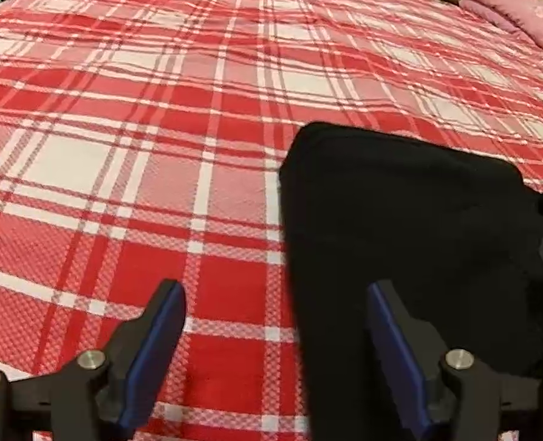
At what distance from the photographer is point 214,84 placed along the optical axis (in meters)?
0.301

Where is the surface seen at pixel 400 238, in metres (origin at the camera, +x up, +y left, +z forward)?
(-0.009, -0.061, 0.169)

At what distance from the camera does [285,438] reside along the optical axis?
13.3 centimetres

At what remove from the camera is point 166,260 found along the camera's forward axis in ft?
0.569

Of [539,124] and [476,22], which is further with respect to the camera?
[476,22]

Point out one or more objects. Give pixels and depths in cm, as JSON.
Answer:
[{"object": "red plaid bed", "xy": [72, 172], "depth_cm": 19.1}, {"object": "pink folded blanket", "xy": [528, 20], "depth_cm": 99.8}]

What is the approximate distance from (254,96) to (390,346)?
0.826 ft

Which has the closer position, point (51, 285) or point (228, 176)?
point (51, 285)

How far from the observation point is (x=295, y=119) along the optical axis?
28.0cm

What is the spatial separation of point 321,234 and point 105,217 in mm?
109

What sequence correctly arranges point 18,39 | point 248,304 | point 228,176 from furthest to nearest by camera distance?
point 18,39 > point 228,176 > point 248,304

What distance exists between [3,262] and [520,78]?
2.659ft

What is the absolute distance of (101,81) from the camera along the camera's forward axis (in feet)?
0.878

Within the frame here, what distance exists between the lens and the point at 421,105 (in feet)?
1.140

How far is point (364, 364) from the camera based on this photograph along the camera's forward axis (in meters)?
0.129

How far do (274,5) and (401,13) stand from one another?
38.8cm

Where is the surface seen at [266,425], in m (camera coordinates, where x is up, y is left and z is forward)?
(-0.084, 0.002, 0.135)

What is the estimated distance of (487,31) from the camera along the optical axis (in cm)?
94.9
